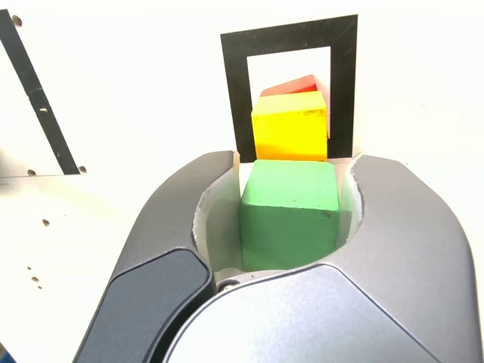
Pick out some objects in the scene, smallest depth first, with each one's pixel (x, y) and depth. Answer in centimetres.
yellow cube: [291, 126]; 16.3 cm
red cube: [307, 83]; 20.1 cm

